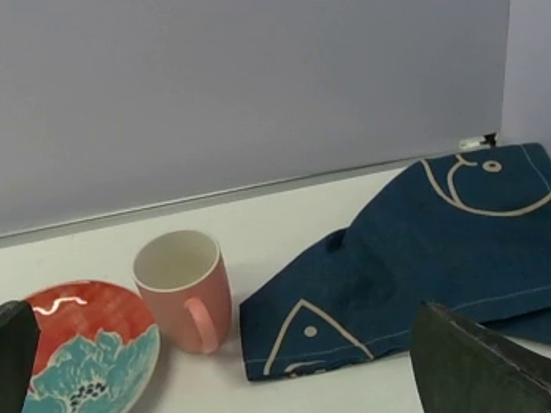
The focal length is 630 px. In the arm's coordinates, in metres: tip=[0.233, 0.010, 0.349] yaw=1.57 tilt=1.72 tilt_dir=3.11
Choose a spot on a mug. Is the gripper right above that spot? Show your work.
Mug: pixel (184, 288)
Spot straight below the gripper: below the image
Gap right in the image ≈ -0.089 m
Gap up in the image ≈ 0.265 m
Image right, in the arm's axes = (cos(yaw), sin(yaw)) = (cos(1.57), sin(1.57)) = (0.001, 1.000)
Image up, in the arm's axes = (-sin(yaw), cos(yaw)) = (-1.000, 0.001)
Move = gap right × image right + gap up × image up = -0.089 × (0.001, 1.000) + 0.265 × (-1.000, 0.001) = (-0.265, -0.089) m
New position = tip + move = (0.233, 0.010) + (-0.265, -0.089) = (-0.032, -0.079) m
Distance to move = √((-0.265)² + (-0.089)²) = 0.280 m
Lined up (within 0.02 m)? 0.280 ≥ 0.02, so no
